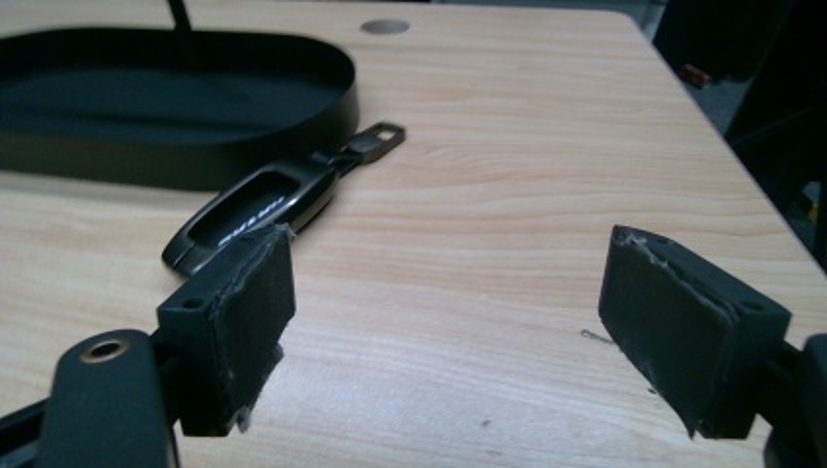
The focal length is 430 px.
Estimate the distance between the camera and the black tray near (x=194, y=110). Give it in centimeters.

28.6 centimeters

